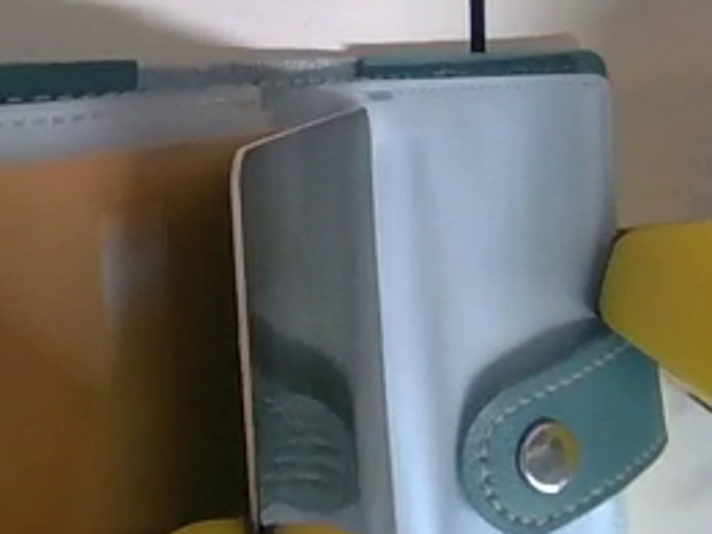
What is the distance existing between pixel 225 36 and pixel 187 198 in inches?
1.13

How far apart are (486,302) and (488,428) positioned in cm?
1.7

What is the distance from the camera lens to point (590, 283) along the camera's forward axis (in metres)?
0.170

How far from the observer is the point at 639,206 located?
0.673 ft

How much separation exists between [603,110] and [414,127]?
1.69 inches

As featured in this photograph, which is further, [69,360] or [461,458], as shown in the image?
[461,458]

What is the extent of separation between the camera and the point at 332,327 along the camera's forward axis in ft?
0.400

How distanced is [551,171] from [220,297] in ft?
0.231

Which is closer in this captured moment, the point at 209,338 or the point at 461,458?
the point at 209,338

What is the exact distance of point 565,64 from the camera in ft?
0.548

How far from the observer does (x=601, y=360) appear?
0.169 m

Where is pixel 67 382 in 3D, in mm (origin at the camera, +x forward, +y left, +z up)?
(92, 25, -10)

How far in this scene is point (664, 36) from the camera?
0.686 feet

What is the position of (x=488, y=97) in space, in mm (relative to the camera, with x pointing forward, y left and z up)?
(152, -18, 24)

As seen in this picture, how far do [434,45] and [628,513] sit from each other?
4.00 inches

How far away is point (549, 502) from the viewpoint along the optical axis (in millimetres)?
161

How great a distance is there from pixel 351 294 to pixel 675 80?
11.4 cm

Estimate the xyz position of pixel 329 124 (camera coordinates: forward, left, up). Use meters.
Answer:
(0.124, 0.003, 0.016)

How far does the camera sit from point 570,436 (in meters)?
0.164

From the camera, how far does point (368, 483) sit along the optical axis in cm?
12.9
